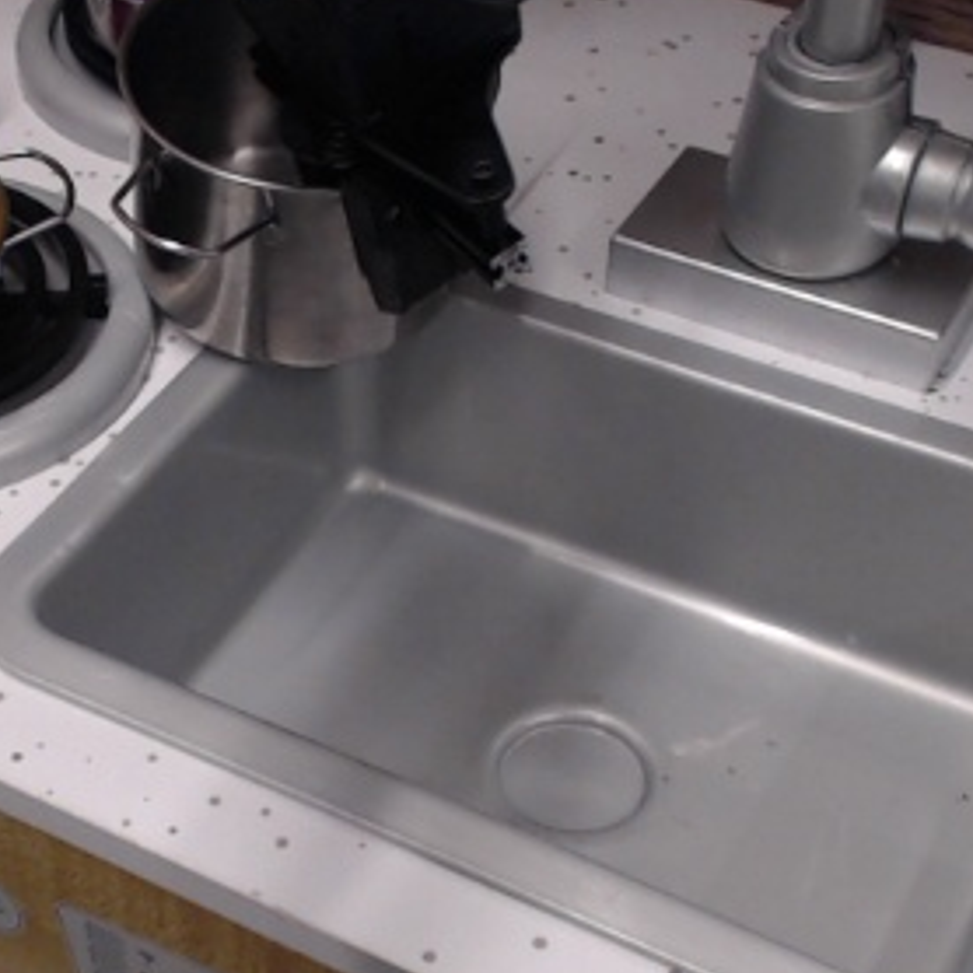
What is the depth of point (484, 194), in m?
0.455
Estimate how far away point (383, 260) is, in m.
0.499
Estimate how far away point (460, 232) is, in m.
0.474
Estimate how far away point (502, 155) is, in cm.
46.0
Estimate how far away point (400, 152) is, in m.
0.465
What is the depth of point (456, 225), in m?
0.475
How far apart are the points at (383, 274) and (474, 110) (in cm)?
5.2
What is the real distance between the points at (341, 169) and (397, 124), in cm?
4.4
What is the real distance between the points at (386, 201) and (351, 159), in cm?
3.8
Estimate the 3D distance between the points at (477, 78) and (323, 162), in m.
0.050
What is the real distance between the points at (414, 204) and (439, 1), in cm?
4.7
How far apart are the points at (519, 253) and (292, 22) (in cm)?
7.1
